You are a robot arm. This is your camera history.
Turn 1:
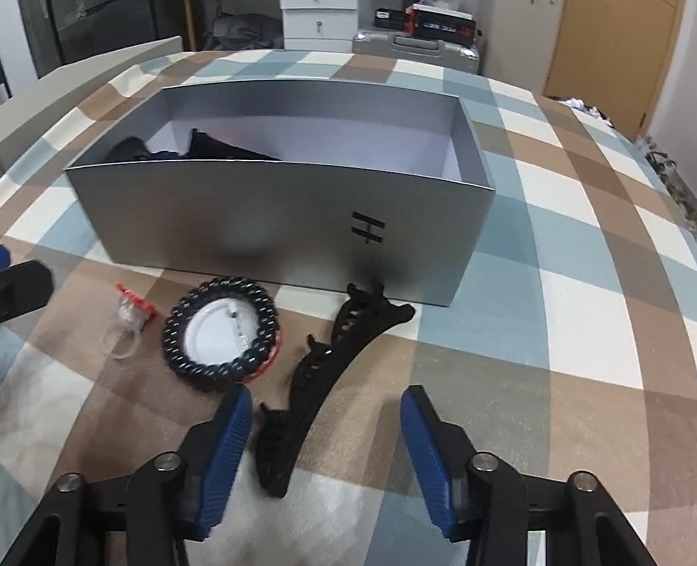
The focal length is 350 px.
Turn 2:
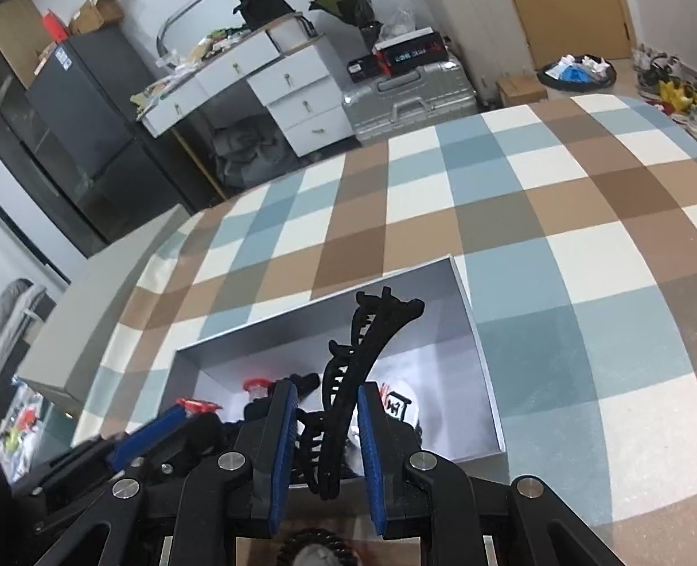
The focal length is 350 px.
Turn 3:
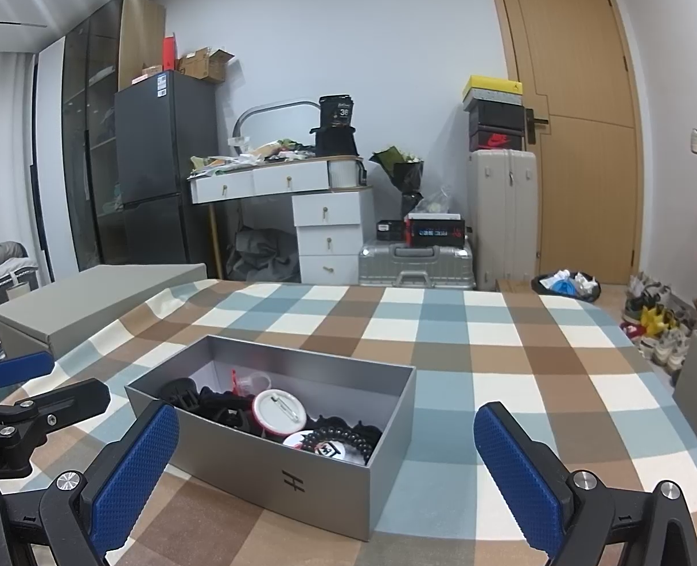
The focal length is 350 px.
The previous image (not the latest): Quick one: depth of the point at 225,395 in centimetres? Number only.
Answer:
23.1
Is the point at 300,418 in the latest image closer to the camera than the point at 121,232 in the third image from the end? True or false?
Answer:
false
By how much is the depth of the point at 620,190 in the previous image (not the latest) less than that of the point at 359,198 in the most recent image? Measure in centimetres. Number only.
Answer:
141.7
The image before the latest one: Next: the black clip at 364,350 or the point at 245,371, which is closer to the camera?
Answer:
black clip at 364,350
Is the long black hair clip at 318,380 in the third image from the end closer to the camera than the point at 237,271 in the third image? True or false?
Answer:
true
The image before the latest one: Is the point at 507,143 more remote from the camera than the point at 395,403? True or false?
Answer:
true
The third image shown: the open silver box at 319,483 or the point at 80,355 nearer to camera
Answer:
open silver box at 319,483
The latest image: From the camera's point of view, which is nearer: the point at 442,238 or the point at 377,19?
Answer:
point at 442,238
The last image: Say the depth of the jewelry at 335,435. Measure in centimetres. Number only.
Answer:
23.0
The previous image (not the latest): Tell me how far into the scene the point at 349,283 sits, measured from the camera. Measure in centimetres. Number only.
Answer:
28.5
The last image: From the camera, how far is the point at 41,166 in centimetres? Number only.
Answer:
206.5
